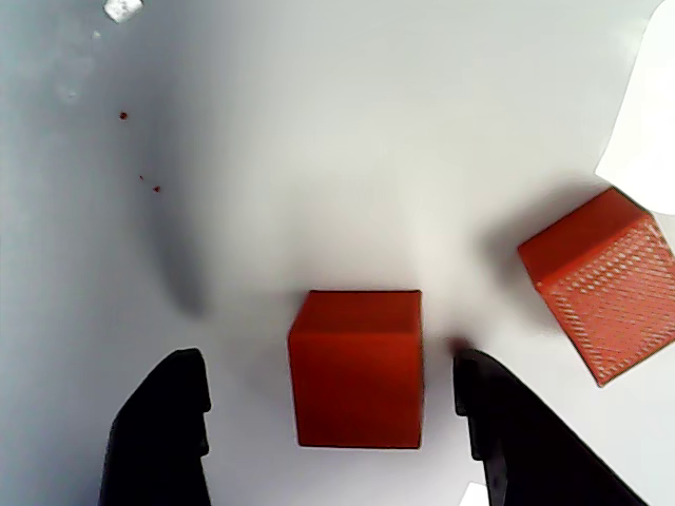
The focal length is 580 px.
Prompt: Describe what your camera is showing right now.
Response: Two red cubes rest on a pale grey surface, one of them between the black fingers of my gripper and the other off to the right, with some white objects at the edges of the view.

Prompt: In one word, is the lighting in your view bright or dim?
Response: Bright

Prompt: From where the camera is, is point (401, 470) the more distant one compared to the cube near (359, 369)? Return JSON.
Response: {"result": true}

Prompt: Checking: how far is point (285, 307) from my camera right now? Answer in inches. Round it. Return JSON.
Response: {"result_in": 4}

Prompt: What is the distance between the camera and point (334, 285)? Answer in inches. Round it. Return JSON.
Response: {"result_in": 4}

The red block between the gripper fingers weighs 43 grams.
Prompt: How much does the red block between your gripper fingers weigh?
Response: It weighs 43 grams.

Prompt: So is point (421, 290) further from the camera than 6 in, would you say? Return JSON.
Response: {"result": false}

